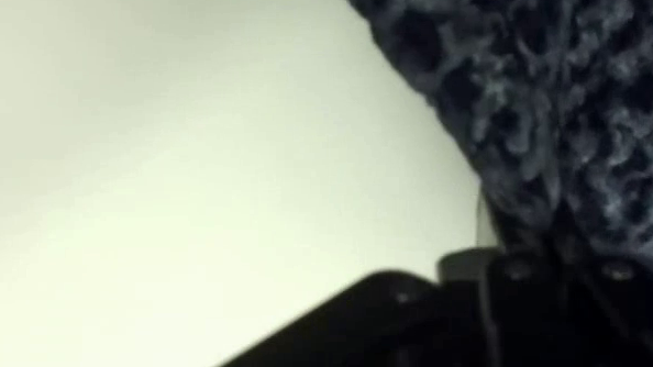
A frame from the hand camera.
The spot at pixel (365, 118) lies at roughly 30.4 cm from the camera.
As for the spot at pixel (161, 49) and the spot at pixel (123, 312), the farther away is the spot at pixel (123, 312).
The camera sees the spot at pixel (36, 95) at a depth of 30.6 cm.
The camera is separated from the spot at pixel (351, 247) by 32.7 cm.
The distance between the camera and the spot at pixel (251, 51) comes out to 29.6 cm.
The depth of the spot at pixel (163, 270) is 33.4 cm.
